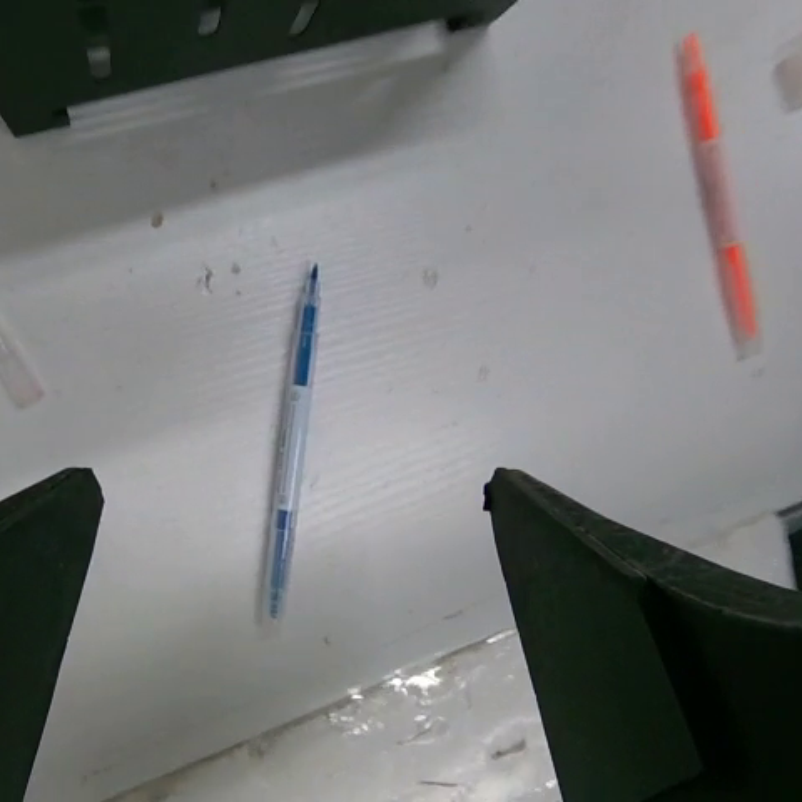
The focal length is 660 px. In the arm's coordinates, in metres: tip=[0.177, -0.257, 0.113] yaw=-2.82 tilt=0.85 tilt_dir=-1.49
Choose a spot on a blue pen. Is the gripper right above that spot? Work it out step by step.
Blue pen: pixel (298, 405)
Spot straight below the gripper: (232, 433)
Offset right in the picture: about 0.025 m
Offset up in the picture: about 0.009 m
Picture right, in the arm's axes = (cos(yaw), sin(yaw)) = (cos(-2.82), sin(-2.82)) = (-0.949, -0.316)
Picture up, in the arm's axes = (-sin(yaw), cos(yaw)) = (0.316, -0.949)
Move = offset right * picture right + offset up * picture up = 0.025 * (-0.949, -0.316) + 0.009 * (0.316, -0.949) = (-0.021, -0.016) m
Goal = tip + move = (0.177, -0.257) + (-0.021, -0.016) = (0.156, -0.273) m
Distance to move = sqrt((-0.021)^2 + (-0.016)^2) = 0.026 m
Lined up (within 0.02 m)? 0.026 >= 0.02, so no
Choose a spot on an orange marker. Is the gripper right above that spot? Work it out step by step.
Orange marker: pixel (702, 116)
Spot straight below the gripper: (232, 433)
Offset right in the picture: about 0.211 m
Offset up in the picture: about 0.135 m
Picture right, in the arm's axes = (cos(yaw), sin(yaw)) = (cos(-2.82), sin(-2.82)) = (-0.949, -0.316)
Picture up, in the arm's axes = (-sin(yaw), cos(yaw)) = (0.316, -0.949)
Move = offset right * picture right + offset up * picture up = 0.211 * (-0.949, -0.316) + 0.135 * (0.316, -0.949) = (-0.158, -0.195) m
Goal = tip + move = (0.177, -0.257) + (-0.158, -0.195) = (0.019, -0.452) m
Distance to move = sqrt((-0.158)^2 + (-0.195)^2) = 0.251 m
Lined up (within 0.02 m)? 0.251 >= 0.02, so no
